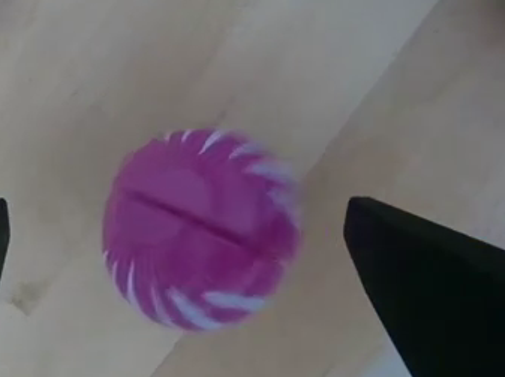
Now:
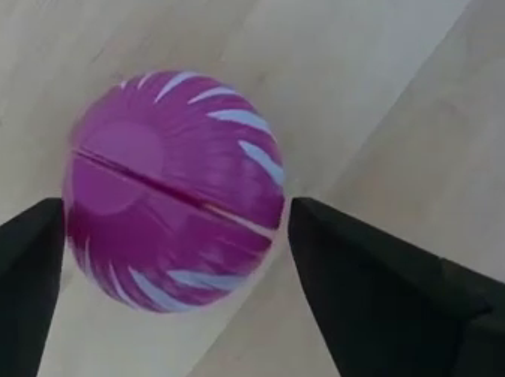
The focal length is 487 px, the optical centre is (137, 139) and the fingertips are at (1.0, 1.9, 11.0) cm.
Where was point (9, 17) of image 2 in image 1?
[5, 52]
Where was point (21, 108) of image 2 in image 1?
[12, 129]
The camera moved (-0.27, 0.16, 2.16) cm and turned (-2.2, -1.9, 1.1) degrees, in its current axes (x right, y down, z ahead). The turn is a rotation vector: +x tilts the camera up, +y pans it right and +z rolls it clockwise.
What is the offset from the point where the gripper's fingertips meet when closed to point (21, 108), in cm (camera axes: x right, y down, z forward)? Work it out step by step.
Match in image 1: (12, 129)
Lens distortion: small
With the camera's turn undone = (12, 129) rotated by (2.2, 1.9, -1.1) degrees = (29, 113)
Disparity in x = 29 - 21 = 8 px, too small to triangulate
Depth by eye ≈ 13.9 cm
Right of the camera = (x - centre x) × depth / focal length = (21 - 137) × 13.9 / 487 = -3.3 cm
Down from the camera = (y - centre y) × depth / focal length = (108 - 139) × 13.9 / 487 = -0.9 cm
From the fingertips = (right, down, depth) - fingertips = (-3.3, -0.9, 13.9) - (1.0, 1.9, 11.0) = (-4.3, -2.8, 2.9) cm
Would closing now pinch that exact spot? no
